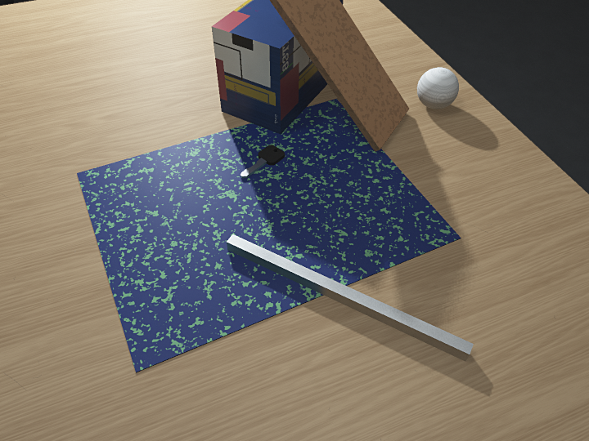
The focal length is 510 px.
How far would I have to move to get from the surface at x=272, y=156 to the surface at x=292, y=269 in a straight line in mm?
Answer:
about 130 mm
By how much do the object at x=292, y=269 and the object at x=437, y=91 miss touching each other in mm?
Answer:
about 229 mm
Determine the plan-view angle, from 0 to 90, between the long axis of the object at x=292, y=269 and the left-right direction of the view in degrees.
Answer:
about 29 deg
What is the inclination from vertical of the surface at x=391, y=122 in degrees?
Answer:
about 44 deg
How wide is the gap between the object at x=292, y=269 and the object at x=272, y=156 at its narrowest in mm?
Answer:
about 71 mm
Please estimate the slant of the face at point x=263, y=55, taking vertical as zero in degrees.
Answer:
about 0 deg
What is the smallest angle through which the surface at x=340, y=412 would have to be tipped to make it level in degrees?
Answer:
about 0 deg
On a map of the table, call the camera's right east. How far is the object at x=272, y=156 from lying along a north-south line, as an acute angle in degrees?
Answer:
about 41 deg
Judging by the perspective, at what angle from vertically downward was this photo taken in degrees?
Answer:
about 41 deg
